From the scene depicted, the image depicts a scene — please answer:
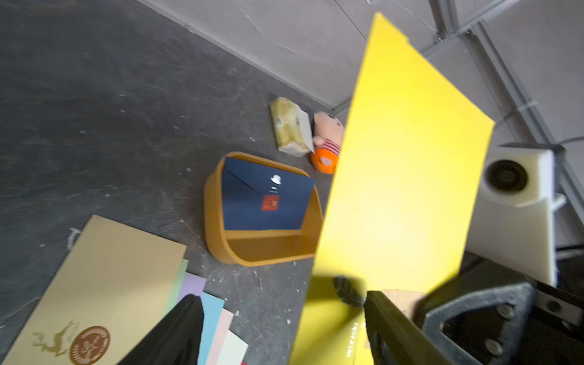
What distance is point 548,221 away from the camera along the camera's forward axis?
0.454 feet

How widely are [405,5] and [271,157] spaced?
1.717 ft

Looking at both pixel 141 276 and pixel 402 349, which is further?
pixel 141 276

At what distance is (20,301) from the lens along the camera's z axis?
0.194 meters

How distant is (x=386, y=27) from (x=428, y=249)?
103 mm

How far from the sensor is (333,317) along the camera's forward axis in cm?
10.2

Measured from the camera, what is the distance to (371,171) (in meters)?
0.099

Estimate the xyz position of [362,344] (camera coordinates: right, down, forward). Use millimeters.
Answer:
(33, 71, 110)

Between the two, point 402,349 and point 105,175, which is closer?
point 402,349

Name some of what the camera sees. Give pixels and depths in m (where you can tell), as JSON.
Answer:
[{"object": "navy envelope", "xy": [262, 203], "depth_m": 0.391}, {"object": "tan envelope", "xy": [99, 288], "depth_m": 0.235}, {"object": "storage box", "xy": [258, 255]}]

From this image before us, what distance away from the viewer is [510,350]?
0.132 metres

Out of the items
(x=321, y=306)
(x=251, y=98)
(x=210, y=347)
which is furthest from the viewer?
(x=251, y=98)

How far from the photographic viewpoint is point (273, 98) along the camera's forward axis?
60.9cm

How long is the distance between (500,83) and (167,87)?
84.5cm

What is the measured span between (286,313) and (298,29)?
1.968 feet

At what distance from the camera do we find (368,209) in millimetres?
102

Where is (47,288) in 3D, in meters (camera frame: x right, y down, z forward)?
(-0.232, 0.094, 0.208)

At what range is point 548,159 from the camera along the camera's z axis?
0.138 metres
